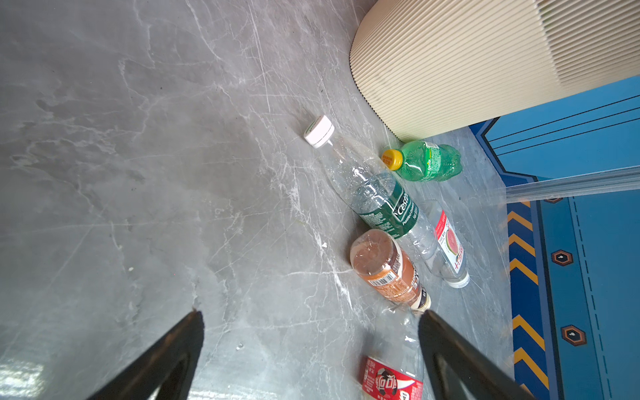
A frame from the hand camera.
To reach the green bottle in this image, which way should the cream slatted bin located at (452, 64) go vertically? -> down
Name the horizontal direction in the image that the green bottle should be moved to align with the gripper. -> left
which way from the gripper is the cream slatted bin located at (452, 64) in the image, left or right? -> right
